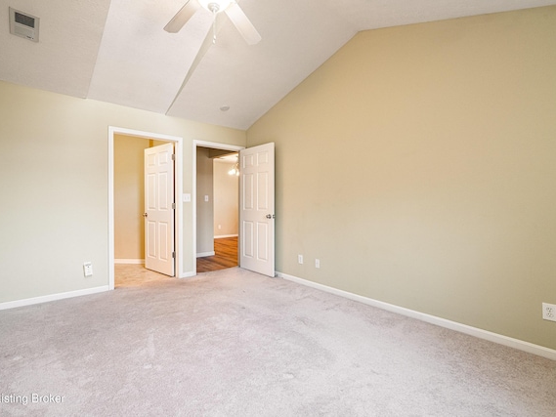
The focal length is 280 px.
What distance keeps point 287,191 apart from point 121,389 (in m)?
3.08

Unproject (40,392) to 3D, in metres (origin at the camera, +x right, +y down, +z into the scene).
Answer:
(-1.44, 1.12, 1.63)

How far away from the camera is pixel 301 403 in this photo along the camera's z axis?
160 centimetres

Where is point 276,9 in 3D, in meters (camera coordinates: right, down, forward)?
(-0.02, -1.93, 2.68)

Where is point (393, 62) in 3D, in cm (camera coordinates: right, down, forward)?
(122, -155, 298)

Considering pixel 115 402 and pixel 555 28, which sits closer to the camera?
pixel 115 402

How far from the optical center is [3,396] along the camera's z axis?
1.59 meters

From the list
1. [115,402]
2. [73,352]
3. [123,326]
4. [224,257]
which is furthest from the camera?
[224,257]

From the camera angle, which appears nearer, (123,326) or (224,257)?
(123,326)

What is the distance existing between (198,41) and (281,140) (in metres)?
1.78

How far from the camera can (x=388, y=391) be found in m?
1.73

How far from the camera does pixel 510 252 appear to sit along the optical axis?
91.2 inches

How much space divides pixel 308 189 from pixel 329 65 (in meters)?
1.62

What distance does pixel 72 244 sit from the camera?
3.26 metres

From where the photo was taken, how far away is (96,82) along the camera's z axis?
313 cm

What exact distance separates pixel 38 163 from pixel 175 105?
176 centimetres

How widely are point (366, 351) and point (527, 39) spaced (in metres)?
2.73

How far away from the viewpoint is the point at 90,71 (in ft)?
9.73

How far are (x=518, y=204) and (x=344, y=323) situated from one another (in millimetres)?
1762

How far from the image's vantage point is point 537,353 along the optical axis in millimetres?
2200

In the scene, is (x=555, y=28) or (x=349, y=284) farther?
(x=349, y=284)

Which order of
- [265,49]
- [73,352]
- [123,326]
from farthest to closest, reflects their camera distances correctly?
1. [265,49]
2. [123,326]
3. [73,352]

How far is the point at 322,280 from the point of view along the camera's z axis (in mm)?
3712
